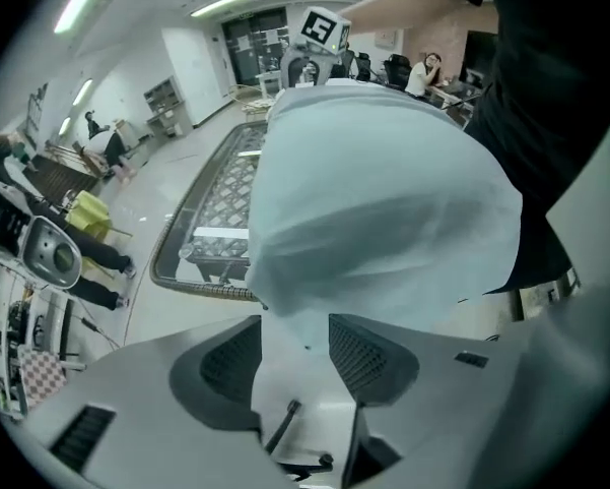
Q: Not the pixel distance, the real one: how far is point column 178, row 244 from point column 245, row 109?
A: 1.641m.
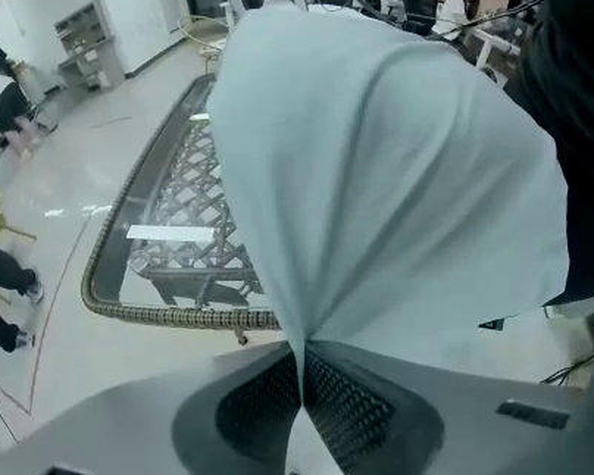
Q: Not the pixel distance, the real one: how far is point column 206, row 196 from point column 124, row 108?
A: 2.780m.
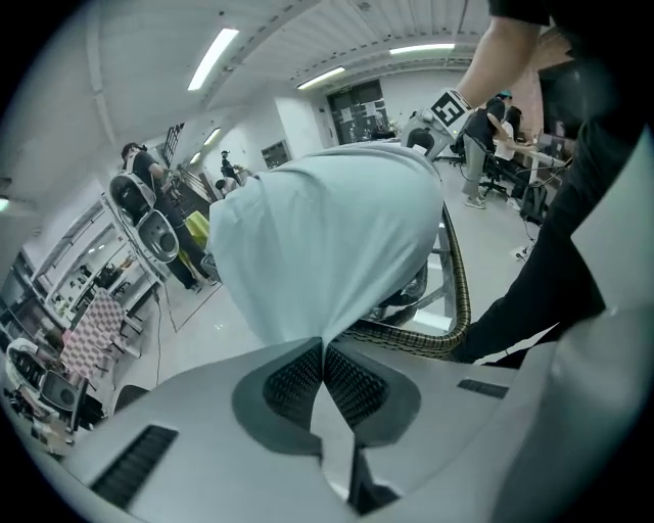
Q: Not the pixel distance, the real one: how far is point column 224, row 332 from point column 238, row 334?
A: 0.157m.
